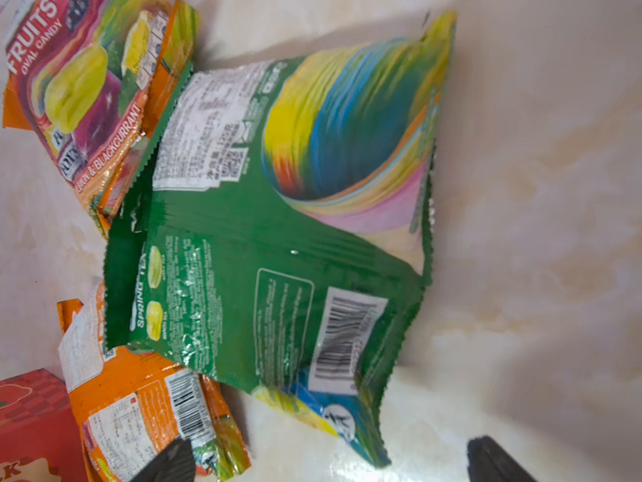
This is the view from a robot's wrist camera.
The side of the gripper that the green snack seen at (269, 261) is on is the left.
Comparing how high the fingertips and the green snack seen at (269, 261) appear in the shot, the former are lower.
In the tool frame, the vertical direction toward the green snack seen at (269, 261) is up.
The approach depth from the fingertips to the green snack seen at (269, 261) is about 3 centimeters.
